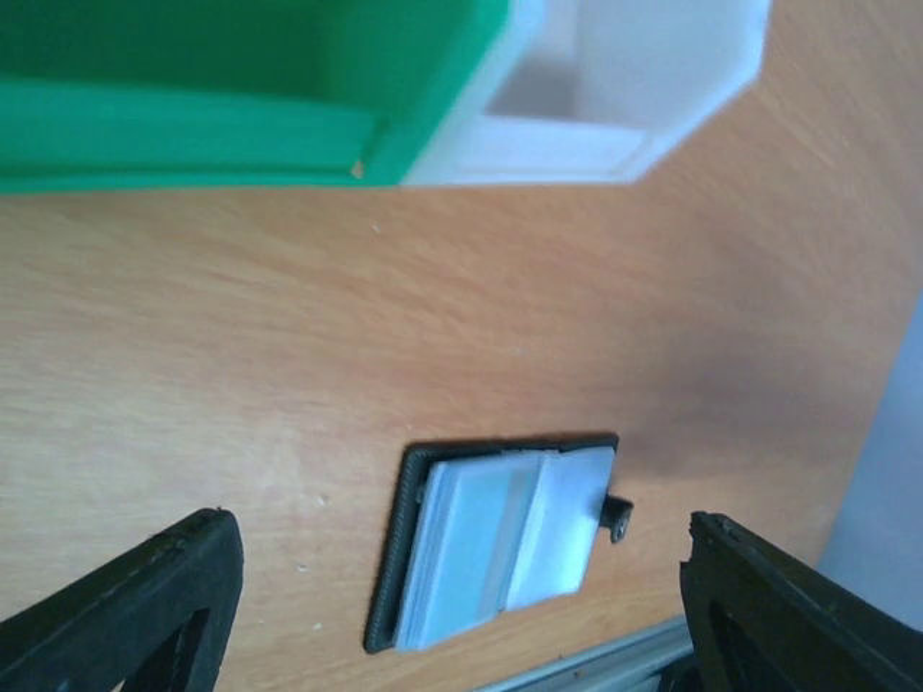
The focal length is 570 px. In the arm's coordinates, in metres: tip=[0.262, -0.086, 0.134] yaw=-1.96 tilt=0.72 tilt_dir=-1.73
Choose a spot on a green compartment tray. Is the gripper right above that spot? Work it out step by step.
Green compartment tray: at (126, 92)
Going straight down, the gripper lands at: (220, 355)
Error right in the image ≈ -0.024 m
Error up in the image ≈ 0.075 m
Image right, in the arm's axes = (cos(yaw), sin(yaw)) = (cos(-1.96), sin(-1.96)) = (-0.379, -0.925)
Image up, in the arm's axes = (-sin(yaw), cos(yaw)) = (0.925, -0.379)
Move = error right × image right + error up × image up = -0.024 × (-0.379, -0.925) + 0.075 × (0.925, -0.379) = (0.078, -0.006) m
Target = tip + move = (0.262, -0.086) + (0.078, -0.006) = (0.340, -0.092) m
Length of the move = √(0.078² + (-0.006)²) = 0.078 m
Lined up (within 0.02 m)? 0.078 ≥ 0.02, so no
